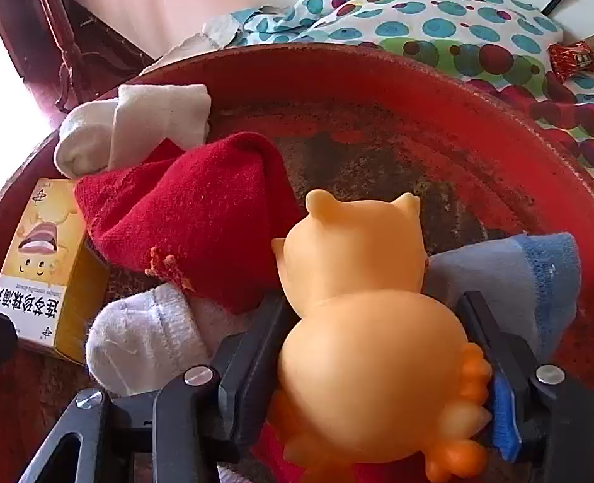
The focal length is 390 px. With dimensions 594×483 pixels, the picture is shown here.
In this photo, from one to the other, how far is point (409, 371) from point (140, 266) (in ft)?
0.32

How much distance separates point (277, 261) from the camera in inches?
4.64

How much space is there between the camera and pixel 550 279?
0.344 ft

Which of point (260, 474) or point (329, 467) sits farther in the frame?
point (260, 474)

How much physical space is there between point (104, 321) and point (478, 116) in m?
0.20

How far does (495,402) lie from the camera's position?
0.07m

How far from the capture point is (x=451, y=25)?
0.23 meters

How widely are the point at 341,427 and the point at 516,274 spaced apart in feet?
0.24

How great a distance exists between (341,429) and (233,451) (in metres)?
0.02

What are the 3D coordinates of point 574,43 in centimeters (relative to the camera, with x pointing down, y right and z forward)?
(-16.6, 22.9, 23.3)

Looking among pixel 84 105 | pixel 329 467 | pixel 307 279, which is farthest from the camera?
pixel 84 105

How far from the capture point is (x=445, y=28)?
0.23 meters

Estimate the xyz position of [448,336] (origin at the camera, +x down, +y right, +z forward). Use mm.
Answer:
(23, 34, 83)

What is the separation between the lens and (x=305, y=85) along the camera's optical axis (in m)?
0.22

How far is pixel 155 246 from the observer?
0.13m

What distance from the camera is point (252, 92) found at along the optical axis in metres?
0.23

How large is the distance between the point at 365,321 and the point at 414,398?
0.068 feet

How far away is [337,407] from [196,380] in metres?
0.03

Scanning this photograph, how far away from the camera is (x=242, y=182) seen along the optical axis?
0.12 meters

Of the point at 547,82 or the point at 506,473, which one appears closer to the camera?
the point at 506,473

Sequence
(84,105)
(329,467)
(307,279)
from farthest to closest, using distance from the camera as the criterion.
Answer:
(84,105) → (307,279) → (329,467)

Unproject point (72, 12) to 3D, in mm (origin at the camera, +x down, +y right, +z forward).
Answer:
(-1168, -1312, 1602)
